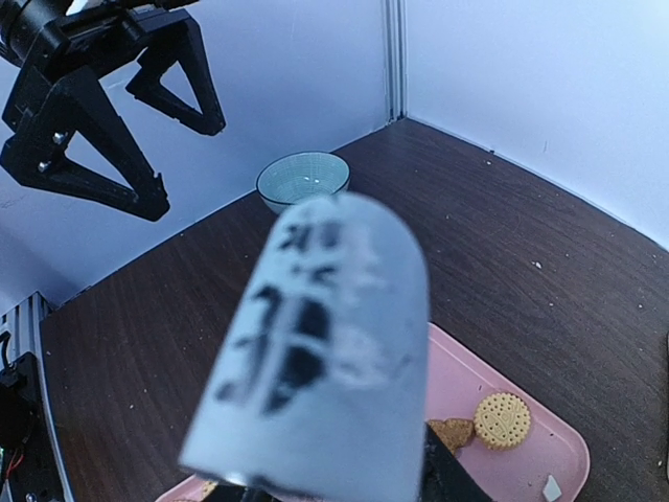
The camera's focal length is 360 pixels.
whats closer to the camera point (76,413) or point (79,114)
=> point (79,114)
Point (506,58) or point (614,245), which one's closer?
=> point (614,245)
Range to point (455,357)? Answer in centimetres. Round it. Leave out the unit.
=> 29
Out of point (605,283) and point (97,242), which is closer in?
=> point (605,283)
